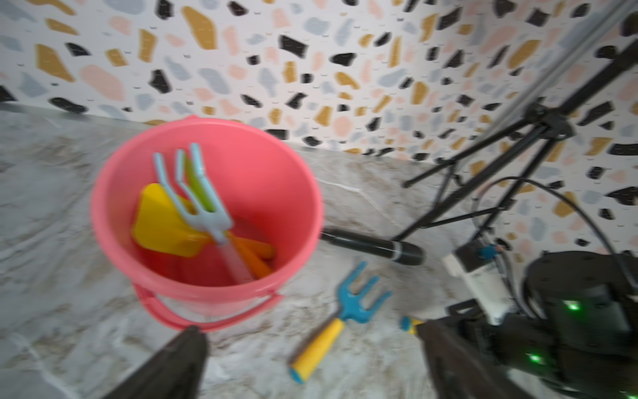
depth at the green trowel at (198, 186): 25 cm
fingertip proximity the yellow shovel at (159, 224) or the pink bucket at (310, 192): The pink bucket
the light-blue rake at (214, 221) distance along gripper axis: 17 cm
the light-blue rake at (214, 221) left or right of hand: Left
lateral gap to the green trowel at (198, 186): 13 cm left
